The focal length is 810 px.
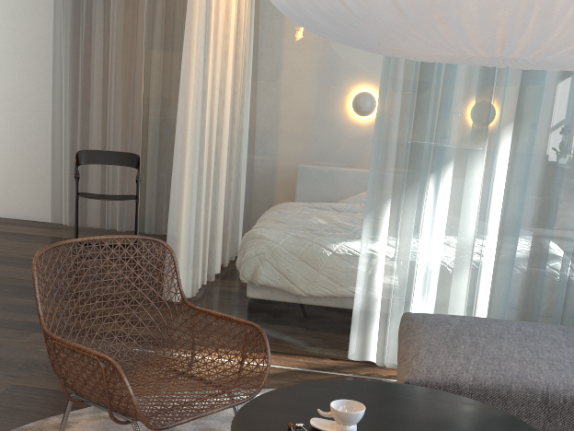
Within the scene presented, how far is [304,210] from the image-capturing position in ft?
12.6

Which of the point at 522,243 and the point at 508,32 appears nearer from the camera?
the point at 508,32

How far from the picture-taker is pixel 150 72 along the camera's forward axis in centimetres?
386

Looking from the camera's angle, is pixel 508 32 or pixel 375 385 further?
pixel 375 385

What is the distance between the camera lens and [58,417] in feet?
10.3

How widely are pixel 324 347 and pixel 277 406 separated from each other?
1.74m

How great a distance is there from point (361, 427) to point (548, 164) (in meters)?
2.01

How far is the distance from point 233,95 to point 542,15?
2.09 metres

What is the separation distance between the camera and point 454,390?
2.69 m

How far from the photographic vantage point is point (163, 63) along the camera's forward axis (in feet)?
12.6

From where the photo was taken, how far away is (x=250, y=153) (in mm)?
3849

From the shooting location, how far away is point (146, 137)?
3907mm

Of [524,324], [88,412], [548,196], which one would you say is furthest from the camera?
[548,196]

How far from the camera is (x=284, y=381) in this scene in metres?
3.76

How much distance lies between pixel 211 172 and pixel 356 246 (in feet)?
2.52

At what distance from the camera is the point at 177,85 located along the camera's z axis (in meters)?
3.85

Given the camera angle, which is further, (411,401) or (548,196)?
(548,196)

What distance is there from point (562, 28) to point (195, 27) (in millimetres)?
2175

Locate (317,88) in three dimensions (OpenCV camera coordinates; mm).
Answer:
(139, -567, 3767)

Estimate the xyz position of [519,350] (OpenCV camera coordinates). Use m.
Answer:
(0.87, 0.51, 3.02)

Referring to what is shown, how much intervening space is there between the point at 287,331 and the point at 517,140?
1383 mm

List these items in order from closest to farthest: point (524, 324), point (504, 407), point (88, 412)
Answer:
point (504, 407), point (88, 412), point (524, 324)

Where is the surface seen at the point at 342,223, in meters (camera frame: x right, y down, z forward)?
(0.26, 0.04, 3.83)
